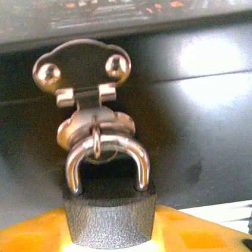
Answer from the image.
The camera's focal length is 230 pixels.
How far is the padlock at pixel (110, 217) from the end effector fingertips in mm? No need to be exact.
~26 mm.
